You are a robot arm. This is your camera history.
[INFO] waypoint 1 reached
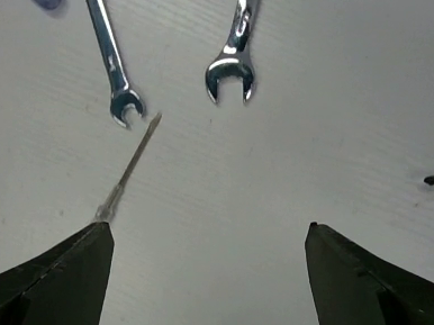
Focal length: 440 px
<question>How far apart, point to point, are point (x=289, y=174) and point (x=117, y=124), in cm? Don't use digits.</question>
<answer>eleven centimetres</answer>
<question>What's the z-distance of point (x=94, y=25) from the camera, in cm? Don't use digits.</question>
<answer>twenty-six centimetres</answer>
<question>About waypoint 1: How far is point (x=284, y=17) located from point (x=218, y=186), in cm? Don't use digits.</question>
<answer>eleven centimetres</answer>
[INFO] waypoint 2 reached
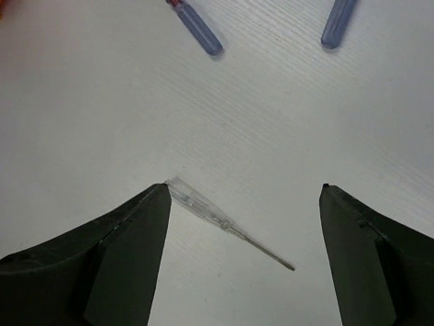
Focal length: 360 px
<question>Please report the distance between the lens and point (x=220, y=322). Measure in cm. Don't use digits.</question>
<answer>thirty-three centimetres</answer>
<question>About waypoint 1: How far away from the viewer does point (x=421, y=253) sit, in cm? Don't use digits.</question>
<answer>twenty-six centimetres</answer>
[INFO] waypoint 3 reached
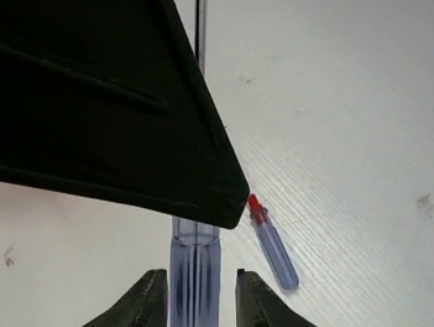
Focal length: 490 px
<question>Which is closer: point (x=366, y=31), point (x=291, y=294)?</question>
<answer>point (x=291, y=294)</answer>
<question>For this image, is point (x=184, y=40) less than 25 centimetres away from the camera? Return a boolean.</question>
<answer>true</answer>
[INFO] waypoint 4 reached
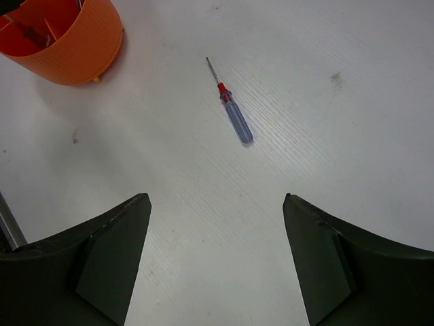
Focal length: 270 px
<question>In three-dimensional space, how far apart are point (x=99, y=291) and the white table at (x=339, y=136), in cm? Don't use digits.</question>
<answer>twenty-eight centimetres</answer>
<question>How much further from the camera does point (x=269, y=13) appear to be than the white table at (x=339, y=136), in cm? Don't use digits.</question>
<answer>five centimetres</answer>
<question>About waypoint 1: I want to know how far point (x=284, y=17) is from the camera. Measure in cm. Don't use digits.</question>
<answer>twenty-six centimetres</answer>
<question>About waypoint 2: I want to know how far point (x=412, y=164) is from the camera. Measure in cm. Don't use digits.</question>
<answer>twenty-eight centimetres</answer>
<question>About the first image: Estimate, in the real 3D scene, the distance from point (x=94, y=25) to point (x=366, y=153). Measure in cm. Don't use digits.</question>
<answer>eighteen centimetres</answer>
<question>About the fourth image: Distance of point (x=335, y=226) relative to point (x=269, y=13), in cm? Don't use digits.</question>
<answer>thirty-four centimetres</answer>
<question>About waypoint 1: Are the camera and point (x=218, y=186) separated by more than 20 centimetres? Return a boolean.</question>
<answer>true</answer>
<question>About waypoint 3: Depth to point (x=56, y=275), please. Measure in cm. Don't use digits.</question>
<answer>forty-one centimetres</answer>
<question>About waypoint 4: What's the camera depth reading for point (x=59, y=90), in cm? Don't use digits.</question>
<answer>forty centimetres</answer>
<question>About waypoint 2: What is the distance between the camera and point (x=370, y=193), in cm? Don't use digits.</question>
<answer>twenty-nine centimetres</answer>
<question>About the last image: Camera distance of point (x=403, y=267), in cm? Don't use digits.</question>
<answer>five centimetres</answer>
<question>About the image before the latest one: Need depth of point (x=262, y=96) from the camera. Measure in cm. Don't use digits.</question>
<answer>forty-six centimetres</answer>
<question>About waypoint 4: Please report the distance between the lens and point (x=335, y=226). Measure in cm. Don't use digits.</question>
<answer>nine centimetres</answer>
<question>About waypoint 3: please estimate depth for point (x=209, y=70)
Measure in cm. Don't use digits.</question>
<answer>forty-eight centimetres</answer>
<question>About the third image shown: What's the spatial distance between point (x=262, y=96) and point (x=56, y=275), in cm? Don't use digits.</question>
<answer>twenty-five centimetres</answer>
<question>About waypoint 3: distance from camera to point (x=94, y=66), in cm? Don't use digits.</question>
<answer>ten centimetres</answer>
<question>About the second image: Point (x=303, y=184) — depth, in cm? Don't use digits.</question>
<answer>thirty centimetres</answer>
